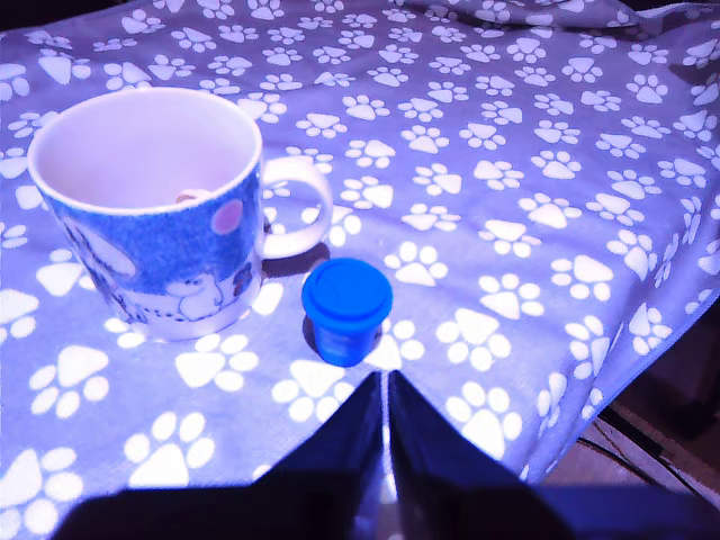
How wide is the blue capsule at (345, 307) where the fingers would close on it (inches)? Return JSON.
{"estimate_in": 1.3}
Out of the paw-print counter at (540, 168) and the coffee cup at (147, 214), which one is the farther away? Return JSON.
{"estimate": "paw-print counter"}
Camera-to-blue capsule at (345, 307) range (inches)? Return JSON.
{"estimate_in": 7.7}
